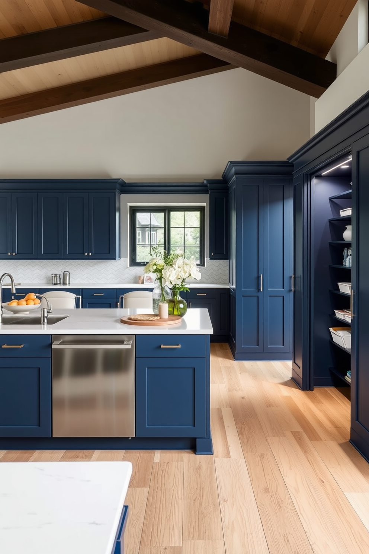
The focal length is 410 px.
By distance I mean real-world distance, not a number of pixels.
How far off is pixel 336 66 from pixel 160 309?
108 inches

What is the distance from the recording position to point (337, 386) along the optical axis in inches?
168

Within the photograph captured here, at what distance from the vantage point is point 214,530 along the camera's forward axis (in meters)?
2.04

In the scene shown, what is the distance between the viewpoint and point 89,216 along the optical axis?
626 centimetres

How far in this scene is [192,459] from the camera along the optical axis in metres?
2.77

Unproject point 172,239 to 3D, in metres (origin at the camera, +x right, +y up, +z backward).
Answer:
(-0.20, 0.62, -6.81)

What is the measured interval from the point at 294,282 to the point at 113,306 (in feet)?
9.15

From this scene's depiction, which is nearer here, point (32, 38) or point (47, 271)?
point (32, 38)

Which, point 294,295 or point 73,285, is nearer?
point 294,295

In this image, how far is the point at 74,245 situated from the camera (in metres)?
6.28

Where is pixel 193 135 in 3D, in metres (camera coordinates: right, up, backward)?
(0.14, 2.31, -6.62)

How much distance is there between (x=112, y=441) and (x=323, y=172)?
3.07 m

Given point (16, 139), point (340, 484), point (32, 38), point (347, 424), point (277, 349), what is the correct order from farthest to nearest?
point (16, 139), point (277, 349), point (32, 38), point (347, 424), point (340, 484)

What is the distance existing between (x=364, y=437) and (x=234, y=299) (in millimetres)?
2856

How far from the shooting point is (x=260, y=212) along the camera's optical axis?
17.4ft

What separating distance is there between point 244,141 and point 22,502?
6475mm

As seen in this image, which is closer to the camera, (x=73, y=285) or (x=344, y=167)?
(x=344, y=167)

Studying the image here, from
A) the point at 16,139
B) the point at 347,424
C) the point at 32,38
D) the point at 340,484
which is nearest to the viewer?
the point at 340,484

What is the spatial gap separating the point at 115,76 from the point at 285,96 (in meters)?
2.69

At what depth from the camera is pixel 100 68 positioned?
5746mm

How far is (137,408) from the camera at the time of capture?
2811 mm

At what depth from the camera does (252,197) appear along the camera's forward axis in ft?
17.4

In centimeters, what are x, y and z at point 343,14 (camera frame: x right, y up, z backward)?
(131, 217, -335)
